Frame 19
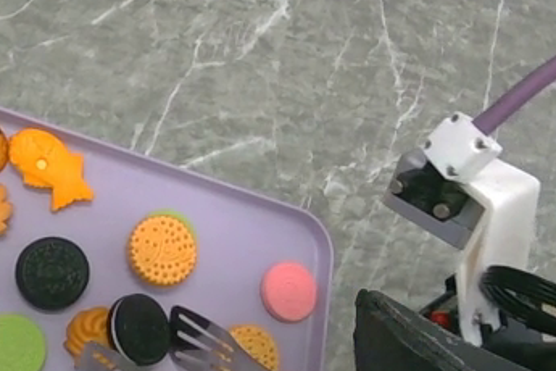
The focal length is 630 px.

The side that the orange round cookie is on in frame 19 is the left.
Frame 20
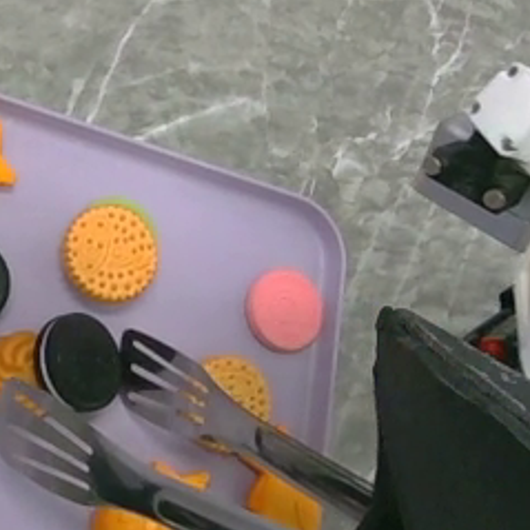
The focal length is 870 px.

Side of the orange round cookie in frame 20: left.
